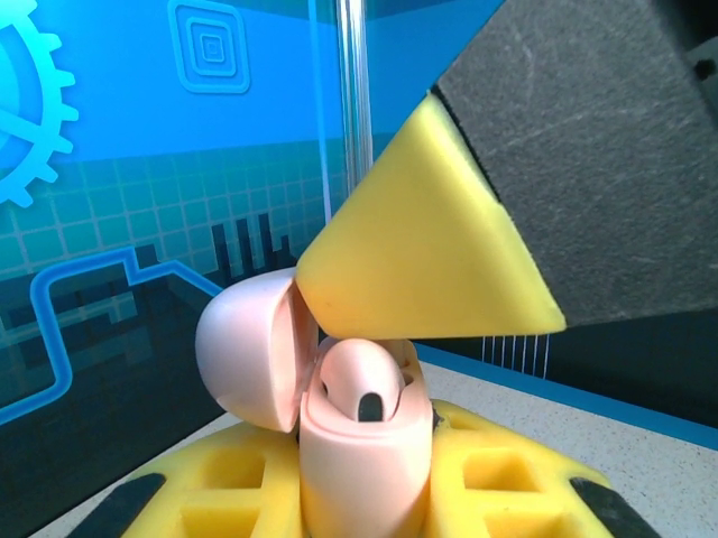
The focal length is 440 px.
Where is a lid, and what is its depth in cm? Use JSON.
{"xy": [258, 331], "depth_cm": 5.9}
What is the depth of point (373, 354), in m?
0.063
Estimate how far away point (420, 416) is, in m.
0.060
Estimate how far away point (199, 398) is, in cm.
65.3
